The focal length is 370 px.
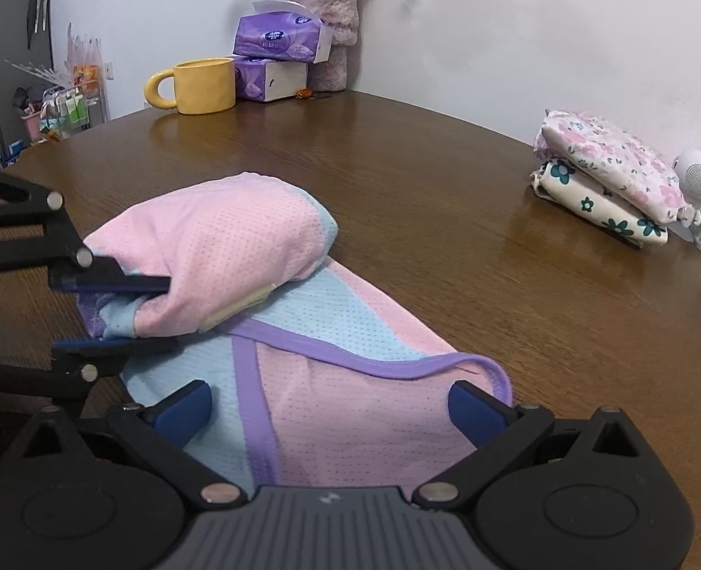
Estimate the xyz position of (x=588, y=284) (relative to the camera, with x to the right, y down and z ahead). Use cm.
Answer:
(19.0, -0.2, 25.4)

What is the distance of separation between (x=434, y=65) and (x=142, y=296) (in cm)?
63.7

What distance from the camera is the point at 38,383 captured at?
0.323ft

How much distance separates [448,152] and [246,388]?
0.387 meters

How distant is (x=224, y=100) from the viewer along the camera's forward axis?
0.489 meters

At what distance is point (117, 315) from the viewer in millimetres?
136

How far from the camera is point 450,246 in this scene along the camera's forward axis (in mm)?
265

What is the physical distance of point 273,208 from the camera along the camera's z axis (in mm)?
187

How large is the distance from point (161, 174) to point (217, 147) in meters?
0.083

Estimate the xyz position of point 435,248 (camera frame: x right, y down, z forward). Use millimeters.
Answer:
(61, -26, 262)

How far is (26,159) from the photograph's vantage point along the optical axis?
0.367 m

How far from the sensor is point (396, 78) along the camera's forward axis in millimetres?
632

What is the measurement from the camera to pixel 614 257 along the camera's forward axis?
294 mm

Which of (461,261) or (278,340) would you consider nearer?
(278,340)

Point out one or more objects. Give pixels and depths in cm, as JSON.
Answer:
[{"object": "yellow ceramic mug", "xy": [202, 86], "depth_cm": 45.6}, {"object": "brown wooden table", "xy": [431, 195], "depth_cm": 32.7}]

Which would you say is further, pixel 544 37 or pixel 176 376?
pixel 544 37

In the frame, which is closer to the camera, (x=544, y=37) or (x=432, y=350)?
(x=432, y=350)

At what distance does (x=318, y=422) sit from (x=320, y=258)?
93 mm
